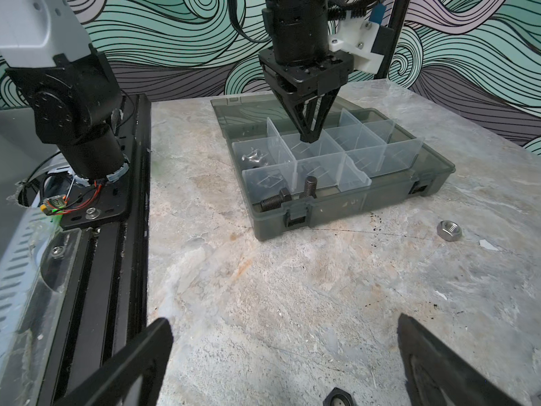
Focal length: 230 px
Note to self: check how much farther the spot at pixel <27, 77> is from the camera than the spot at pixel <521, 374>. Tell me briefly.
47 mm.
From this vantage point, how far off is the spot at pixel <244, 315>? Answer in a sentence.
The spot at pixel <244, 315> sits about 222 mm away.
Work out how far the spot at pixel <370, 329> is from the camera's viewpoint. Tell me briefly.
Looks like 212 mm.
How far off is the spot at pixel <230, 116> from whoever took this picture? Answer in a sentence.
It's roughly 503 mm from the lens.
the depth at the spot at pixel <458, 80>? Answer in a sentence.
The spot at pixel <458, 80> sits about 556 mm away.
Based on this photo, what's the distance between the spot at pixel <244, 315> and the spot at pixel <370, 329>? Tell me briefly.
Looks like 120 mm.
